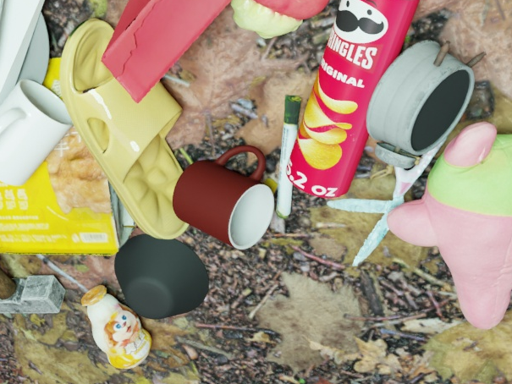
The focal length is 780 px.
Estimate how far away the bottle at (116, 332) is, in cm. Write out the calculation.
Edges: (89, 290), (142, 362)
True size parallel to the image plane ~ 11.5 cm
Size in pixels = sqrt((142 - 89)**2 + (362 - 290)**2) = 89 px
Depth = focal length * true size / size in pixels = 780 * 11.5 / 89 = 100.8 cm
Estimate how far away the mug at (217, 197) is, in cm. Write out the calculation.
Edges: (239, 145), (239, 249)
True size parallel to the image plane ~ 11.1 cm
Size in pixels = 249 - 145 = 104 px
Depth = focal length * true size / size in pixels = 780 * 11.1 / 104 = 83.2 cm
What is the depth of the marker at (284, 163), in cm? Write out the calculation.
Edges: (293, 95), (282, 219)
True size parallel to the image plane ~ 13.4 cm
Size in pixels = sqrt((293 - 282)**2 + (219 - 95)**2) = 124 px
Depth = focal length * true size / size in pixels = 780 * 13.4 / 124 = 84.3 cm
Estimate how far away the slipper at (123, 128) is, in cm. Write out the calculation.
Edges: (66, 41), (185, 231)
True size parallel to the image plane ~ 23.9 cm
Size in pixels = sqrt((185 - 66)**2 + (231 - 41)**2) = 224 px
Depth = focal length * true size / size in pixels = 780 * 23.9 / 224 = 83.2 cm
